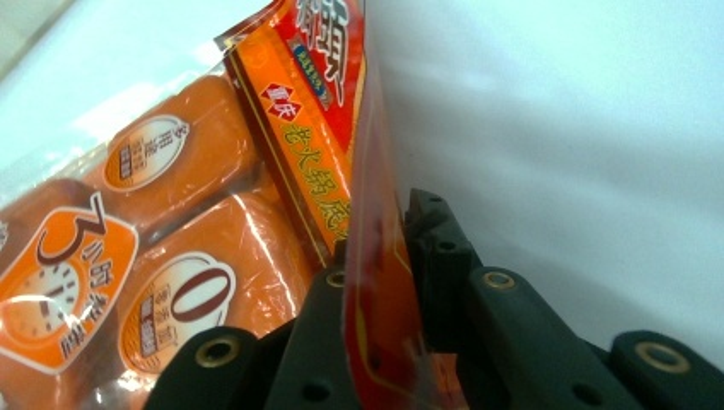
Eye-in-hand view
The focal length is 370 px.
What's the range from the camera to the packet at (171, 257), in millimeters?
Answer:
Roughly 114 millimeters from the viewpoint.
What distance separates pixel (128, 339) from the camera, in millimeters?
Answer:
Estimated at 107 millimeters.
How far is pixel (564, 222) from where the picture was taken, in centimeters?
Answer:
It's roughly 10.8 centimeters from the lens.
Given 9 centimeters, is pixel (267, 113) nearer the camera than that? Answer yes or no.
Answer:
No
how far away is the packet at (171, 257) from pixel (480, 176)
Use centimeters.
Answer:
Roughly 10.2 centimeters in a straight line.
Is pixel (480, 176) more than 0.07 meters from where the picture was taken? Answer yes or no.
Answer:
Yes
